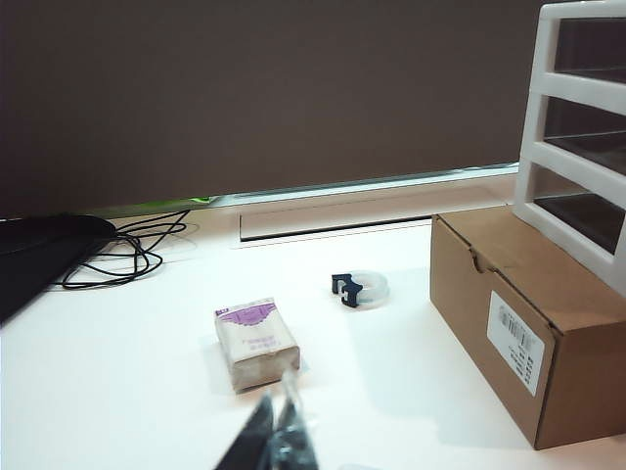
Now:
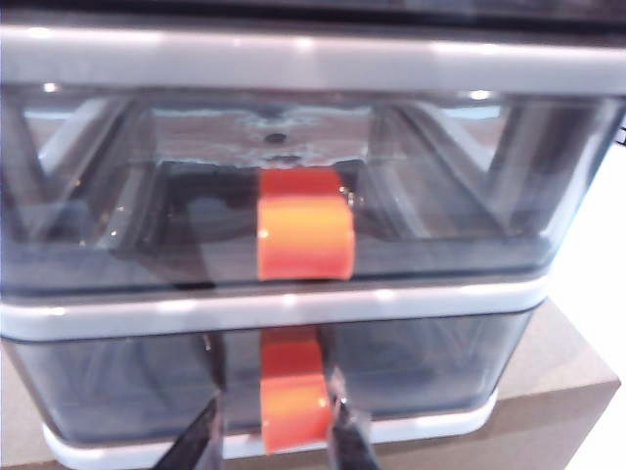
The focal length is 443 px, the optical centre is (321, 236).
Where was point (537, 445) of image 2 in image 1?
out of view
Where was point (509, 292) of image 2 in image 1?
out of view
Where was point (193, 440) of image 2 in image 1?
on the gripper
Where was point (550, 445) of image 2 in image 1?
out of view
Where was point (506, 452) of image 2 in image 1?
out of view
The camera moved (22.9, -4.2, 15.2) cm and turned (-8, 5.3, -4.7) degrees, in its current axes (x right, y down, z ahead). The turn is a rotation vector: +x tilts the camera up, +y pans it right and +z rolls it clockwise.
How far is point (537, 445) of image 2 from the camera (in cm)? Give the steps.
Match in image 1: out of view, so can't triangulate
Estimated depth ≈ 16.4 cm
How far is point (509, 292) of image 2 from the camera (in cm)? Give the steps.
Match in image 1: out of view, so can't triangulate
Estimated depth ≈ 11.0 cm
